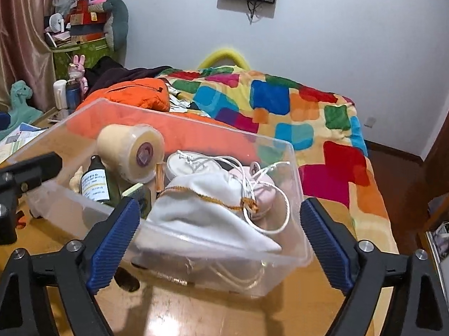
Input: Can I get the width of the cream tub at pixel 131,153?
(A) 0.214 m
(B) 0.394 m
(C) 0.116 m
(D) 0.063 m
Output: (D)
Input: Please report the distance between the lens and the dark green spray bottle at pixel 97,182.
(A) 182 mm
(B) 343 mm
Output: (A)
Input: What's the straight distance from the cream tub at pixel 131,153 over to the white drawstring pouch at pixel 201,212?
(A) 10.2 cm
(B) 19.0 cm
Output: (A)
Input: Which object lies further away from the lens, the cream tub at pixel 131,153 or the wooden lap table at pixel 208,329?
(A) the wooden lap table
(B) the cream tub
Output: (B)
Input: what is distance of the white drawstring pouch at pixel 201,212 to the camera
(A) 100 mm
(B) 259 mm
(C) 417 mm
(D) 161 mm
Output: (D)
